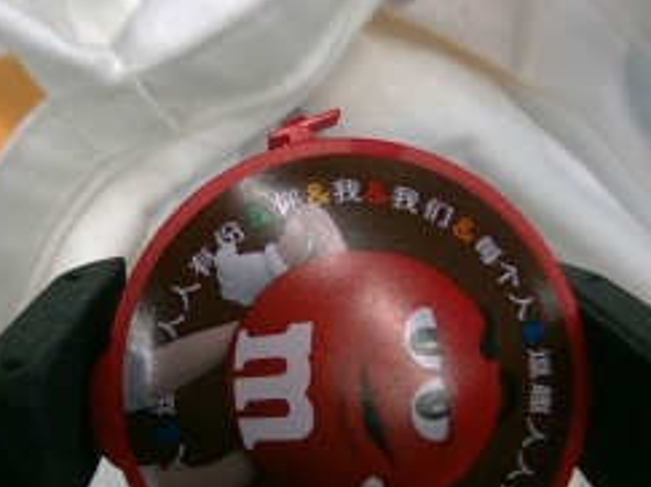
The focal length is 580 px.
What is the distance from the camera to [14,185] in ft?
0.483

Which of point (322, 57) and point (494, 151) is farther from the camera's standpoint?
point (494, 151)

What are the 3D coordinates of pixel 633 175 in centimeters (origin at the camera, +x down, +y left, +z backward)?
(-2.2, -10.0, -20.0)

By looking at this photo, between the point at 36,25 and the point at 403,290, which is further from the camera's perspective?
the point at 36,25

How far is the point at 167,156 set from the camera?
176mm

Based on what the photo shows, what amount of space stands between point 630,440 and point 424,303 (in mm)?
28

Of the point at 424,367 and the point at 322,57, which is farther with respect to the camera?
the point at 322,57

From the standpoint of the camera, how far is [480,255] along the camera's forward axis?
0.226 feet

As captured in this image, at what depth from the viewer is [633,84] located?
18.5 centimetres

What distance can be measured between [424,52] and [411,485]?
6.37 inches

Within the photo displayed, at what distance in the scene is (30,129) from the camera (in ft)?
0.470

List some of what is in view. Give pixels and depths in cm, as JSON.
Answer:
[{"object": "white cloth tote bag", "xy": [542, 111], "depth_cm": 20.7}]

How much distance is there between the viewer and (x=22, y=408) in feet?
0.193

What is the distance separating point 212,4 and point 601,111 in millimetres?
127

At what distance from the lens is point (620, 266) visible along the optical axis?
0.182 meters

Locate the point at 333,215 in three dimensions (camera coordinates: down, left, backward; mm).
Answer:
(-3, -1, -67)

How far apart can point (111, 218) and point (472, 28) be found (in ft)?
0.429

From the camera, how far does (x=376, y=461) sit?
0.219 ft
